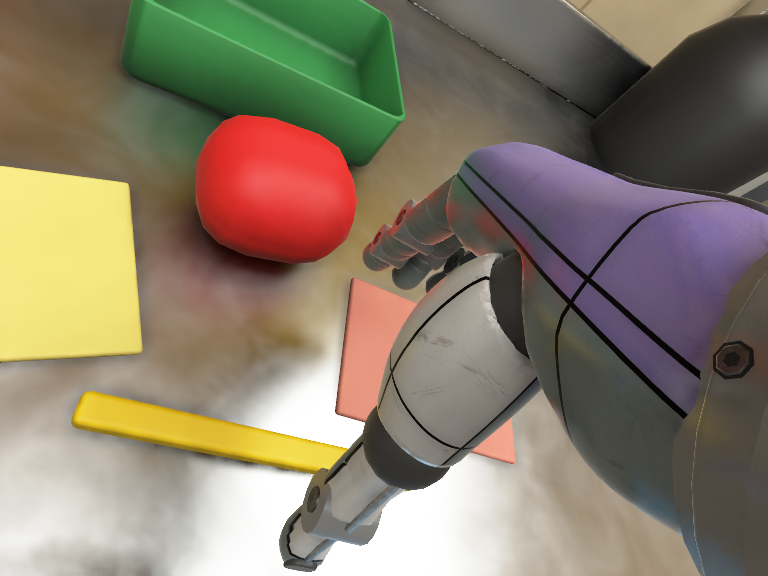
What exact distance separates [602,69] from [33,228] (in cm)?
64.6

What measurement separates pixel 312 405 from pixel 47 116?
18.7 cm

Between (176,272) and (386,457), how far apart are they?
0.16m

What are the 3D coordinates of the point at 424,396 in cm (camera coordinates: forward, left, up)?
(9.6, -0.8, -2.2)

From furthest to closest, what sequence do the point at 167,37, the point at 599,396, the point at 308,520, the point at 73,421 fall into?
the point at 167,37 > the point at 73,421 > the point at 308,520 > the point at 599,396

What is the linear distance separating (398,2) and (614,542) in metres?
0.52

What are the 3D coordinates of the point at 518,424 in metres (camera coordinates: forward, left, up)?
(0.306, -0.085, -0.086)

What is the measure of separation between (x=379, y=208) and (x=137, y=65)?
162mm

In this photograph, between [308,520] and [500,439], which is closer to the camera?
[308,520]

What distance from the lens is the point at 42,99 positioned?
0.23 m

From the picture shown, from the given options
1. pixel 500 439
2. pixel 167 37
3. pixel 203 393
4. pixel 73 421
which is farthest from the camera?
pixel 500 439

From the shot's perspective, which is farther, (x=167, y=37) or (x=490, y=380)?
(x=167, y=37)

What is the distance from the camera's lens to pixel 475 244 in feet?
0.38

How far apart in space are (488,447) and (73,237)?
9.20 inches

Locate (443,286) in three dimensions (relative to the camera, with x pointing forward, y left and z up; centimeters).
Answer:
(9.7, -1.2, 0.0)

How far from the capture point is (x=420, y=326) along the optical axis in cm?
9.7

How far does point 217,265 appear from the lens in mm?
242

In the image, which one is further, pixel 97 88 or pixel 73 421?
pixel 97 88

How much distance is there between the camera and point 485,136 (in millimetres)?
474

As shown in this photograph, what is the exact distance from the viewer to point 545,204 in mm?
89

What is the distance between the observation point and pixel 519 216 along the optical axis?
0.09 metres

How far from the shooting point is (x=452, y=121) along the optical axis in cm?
45.1

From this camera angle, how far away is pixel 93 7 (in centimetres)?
27.8
